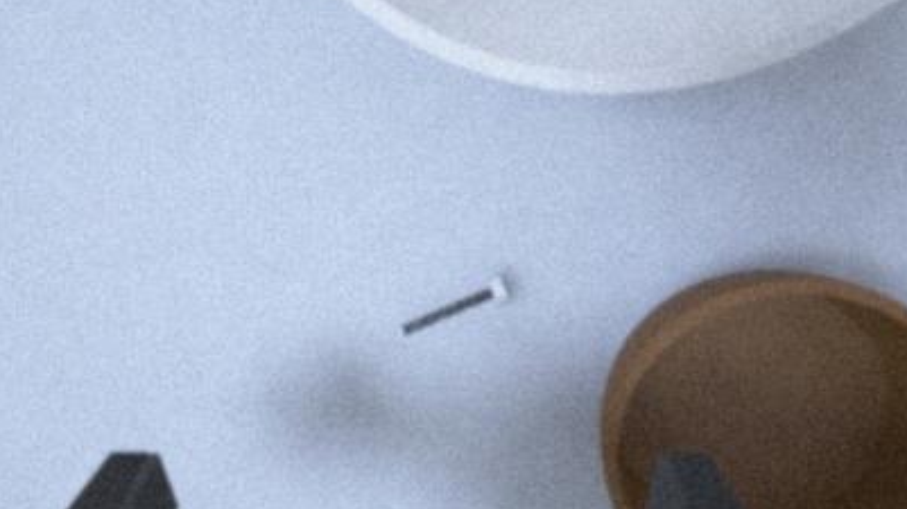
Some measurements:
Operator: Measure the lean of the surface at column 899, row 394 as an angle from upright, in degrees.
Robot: 16°.
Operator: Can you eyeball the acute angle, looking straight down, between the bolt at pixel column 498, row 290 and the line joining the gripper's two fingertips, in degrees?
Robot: 25°.
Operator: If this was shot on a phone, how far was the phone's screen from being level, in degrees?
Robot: 12°.
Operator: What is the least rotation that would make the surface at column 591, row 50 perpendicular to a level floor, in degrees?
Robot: 30°.
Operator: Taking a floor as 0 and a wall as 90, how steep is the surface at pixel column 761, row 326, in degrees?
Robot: 0°.
